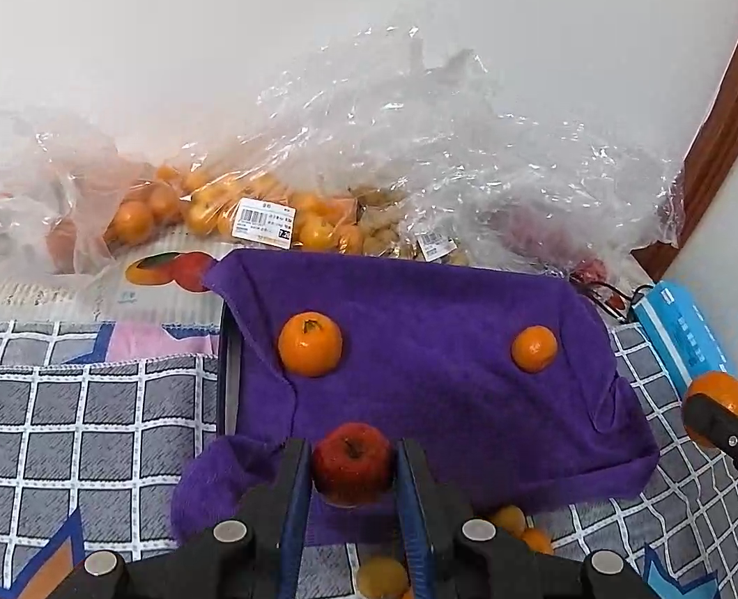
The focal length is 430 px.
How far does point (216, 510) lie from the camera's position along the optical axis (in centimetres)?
18.1

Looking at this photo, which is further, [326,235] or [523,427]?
[326,235]

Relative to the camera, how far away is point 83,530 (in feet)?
0.573

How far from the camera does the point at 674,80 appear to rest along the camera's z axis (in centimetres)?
43.8

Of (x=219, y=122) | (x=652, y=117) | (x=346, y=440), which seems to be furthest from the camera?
(x=652, y=117)

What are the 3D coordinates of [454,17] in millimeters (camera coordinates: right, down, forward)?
(88, -289, 362)

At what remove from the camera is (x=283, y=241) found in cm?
36.6

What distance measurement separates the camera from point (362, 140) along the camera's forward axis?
1.235 ft

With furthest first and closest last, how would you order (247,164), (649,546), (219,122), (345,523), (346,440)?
(219,122) > (247,164) > (649,546) > (345,523) > (346,440)

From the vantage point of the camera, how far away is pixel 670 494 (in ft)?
0.925

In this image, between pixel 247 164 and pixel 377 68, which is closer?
pixel 377 68

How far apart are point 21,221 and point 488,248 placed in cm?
38.7

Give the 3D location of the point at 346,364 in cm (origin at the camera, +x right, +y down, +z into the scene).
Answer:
(-1.6, 4.7, 30.5)

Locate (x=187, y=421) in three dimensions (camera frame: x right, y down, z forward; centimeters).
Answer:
(-11.2, 7.4, 24.0)

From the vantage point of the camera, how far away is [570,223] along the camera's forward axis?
37.4 centimetres

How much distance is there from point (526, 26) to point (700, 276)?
0.494m

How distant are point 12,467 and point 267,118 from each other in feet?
1.064

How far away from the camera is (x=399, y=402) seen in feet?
0.961

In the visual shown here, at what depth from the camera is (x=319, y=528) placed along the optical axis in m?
0.199

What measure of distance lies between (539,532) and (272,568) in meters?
0.224

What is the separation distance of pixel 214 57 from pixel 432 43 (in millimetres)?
214

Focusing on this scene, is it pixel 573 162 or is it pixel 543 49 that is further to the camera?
pixel 543 49

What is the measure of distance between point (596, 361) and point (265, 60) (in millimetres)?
417
